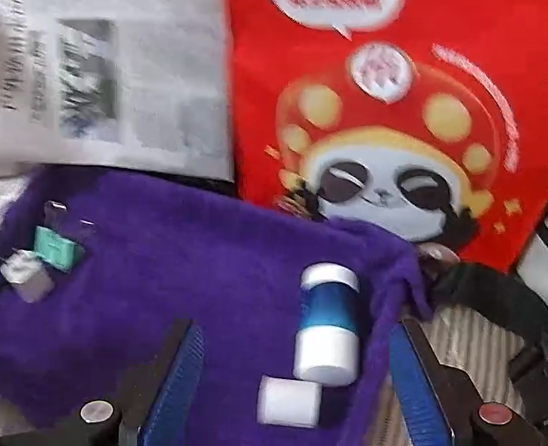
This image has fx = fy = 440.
Query: How far is pixel (458,432) from where the picture was taken? No need to be exact.
Result: Pixel (458,432) sits about 69 millimeters away.
Query: Quick check: how far is pixel (221,208) from pixel (547,39)? No need to be exact.
Result: Close to 256 millimeters.
Query: Quick check: how far is pixel (133,445) from pixel (256,1)? No need to be exact.
Result: It comes to 241 millimeters.
Query: Kindly provide the distance between pixel (458,432) and pixel (222,133). No need to be exact.
Result: Approximately 277 millimeters.
Query: Which is farther away in this picture, pixel (547,39) or pixel (222,133)?
Result: Pixel (222,133) is further.
